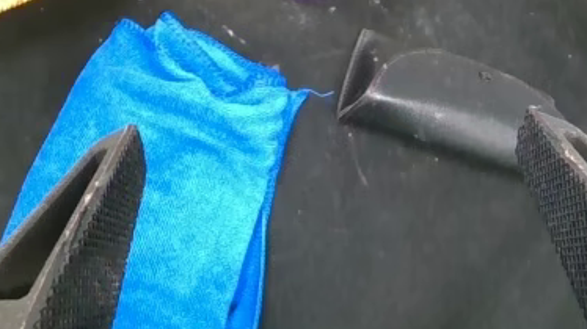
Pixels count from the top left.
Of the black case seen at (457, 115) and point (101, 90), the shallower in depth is point (101, 90).
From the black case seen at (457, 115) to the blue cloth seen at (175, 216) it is 0.179m.
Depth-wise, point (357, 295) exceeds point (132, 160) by 0.176m.
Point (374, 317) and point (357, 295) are 0.016m apart.
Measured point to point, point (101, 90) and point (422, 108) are 0.180m apart.
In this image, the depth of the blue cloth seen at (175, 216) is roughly 0.242m.
